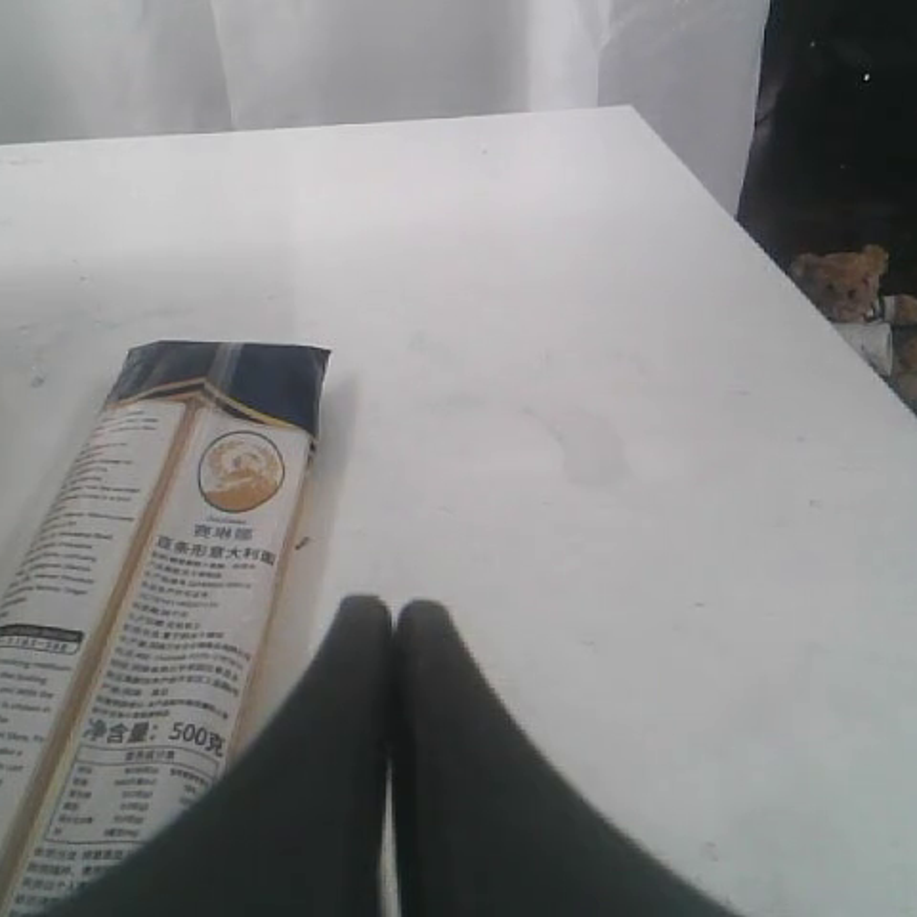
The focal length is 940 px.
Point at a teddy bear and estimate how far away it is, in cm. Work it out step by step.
Position in the image: (841, 281)
Edge pixels: (858, 253), (858, 321)
Apparent size = 321 - 253 = 68 px
True size ≈ 10.3 cm
Depth = focal length · true size / apparent size = 940 · 10.3 / 68 = 142.4 cm
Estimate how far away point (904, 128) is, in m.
1.979
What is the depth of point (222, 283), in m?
0.501
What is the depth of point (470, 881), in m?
0.063
